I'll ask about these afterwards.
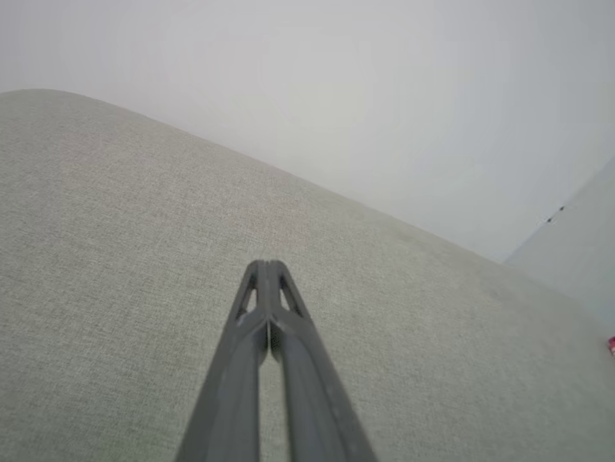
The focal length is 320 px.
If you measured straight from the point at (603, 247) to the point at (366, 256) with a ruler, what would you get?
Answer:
Going straight from the point at (603, 247) to the point at (366, 256) covers 85.2 cm.
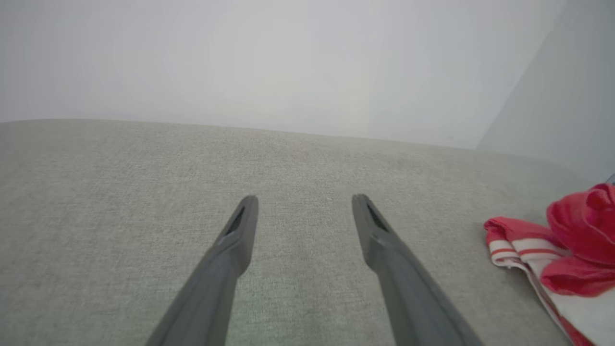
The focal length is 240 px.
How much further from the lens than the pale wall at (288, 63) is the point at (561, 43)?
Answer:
Compared with the pale wall at (288, 63), the point at (561, 43) is farther from the lens by 10.0 cm.
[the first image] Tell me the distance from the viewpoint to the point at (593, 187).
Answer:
The range from the camera to the point at (593, 187) is 77.7 cm.
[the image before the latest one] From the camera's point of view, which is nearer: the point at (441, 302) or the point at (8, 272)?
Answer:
Of the point at (441, 302) and the point at (8, 272), nearest the camera position is the point at (8, 272).
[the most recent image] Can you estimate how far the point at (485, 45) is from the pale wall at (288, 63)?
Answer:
Between the pale wall at (288, 63) and the point at (485, 45), the distance is 45.8 cm.
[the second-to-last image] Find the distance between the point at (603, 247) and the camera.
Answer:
Along the camera's viewing axis, the point at (603, 247) is 87.5 cm out.
